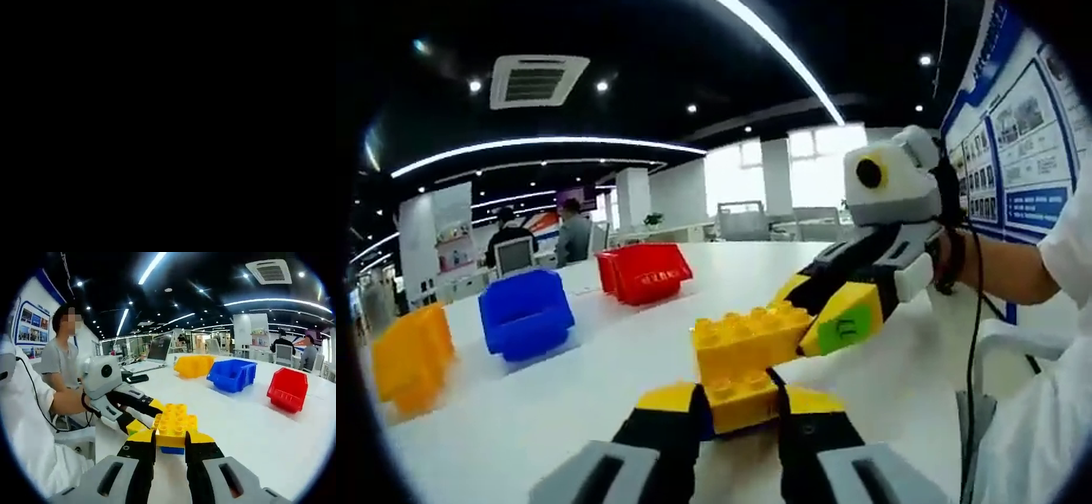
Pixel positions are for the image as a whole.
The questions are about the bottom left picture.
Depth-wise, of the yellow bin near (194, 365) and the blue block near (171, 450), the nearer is the blue block.
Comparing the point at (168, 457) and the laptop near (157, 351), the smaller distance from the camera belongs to the point at (168, 457).
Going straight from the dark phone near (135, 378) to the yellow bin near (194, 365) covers 27 centimeters.
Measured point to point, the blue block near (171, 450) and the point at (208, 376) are 28 centimeters apart.
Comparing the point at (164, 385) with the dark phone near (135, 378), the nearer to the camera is the point at (164, 385).
